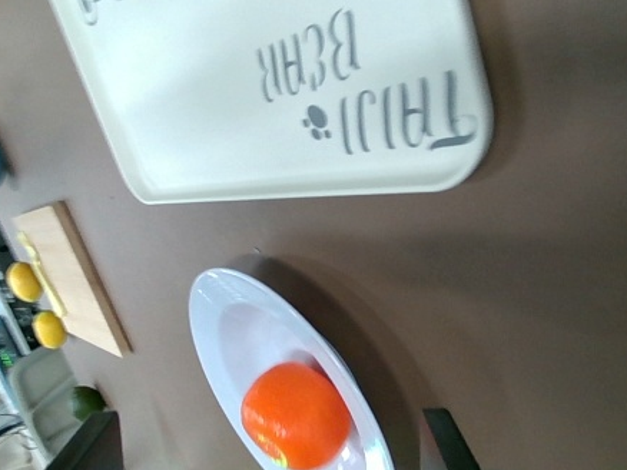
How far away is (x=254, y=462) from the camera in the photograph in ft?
1.975

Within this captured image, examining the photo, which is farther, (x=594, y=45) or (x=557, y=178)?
(x=557, y=178)

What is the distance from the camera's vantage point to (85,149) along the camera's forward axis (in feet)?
1.966

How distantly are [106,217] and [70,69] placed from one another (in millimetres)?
175

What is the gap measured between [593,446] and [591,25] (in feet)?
0.599

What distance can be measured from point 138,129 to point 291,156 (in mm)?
197

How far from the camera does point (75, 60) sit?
18.63 inches

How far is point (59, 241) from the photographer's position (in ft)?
2.625

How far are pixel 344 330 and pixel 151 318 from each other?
1.237 ft

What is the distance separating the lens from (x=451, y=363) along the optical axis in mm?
300

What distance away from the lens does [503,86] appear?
0.695 ft

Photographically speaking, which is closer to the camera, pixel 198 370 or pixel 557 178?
pixel 557 178

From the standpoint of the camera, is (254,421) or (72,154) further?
(72,154)

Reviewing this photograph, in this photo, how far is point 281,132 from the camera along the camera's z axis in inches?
12.63

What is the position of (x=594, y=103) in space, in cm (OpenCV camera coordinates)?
(9.7, -4.5, 18.9)

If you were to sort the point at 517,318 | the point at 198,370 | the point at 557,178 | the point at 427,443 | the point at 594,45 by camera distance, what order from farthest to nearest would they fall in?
1. the point at 198,370
2. the point at 517,318
3. the point at 557,178
4. the point at 594,45
5. the point at 427,443

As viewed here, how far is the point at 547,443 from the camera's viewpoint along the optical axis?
27.2 centimetres

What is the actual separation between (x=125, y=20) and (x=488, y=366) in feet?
1.120

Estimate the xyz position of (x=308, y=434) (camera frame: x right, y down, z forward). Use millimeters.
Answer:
(-3, 123, 344)

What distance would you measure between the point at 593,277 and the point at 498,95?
8.0 cm

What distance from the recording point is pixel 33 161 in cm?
79.0

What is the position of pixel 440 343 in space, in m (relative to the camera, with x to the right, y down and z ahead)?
(0.068, 0.058, 0.299)

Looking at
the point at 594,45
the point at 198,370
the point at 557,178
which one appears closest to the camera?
the point at 594,45
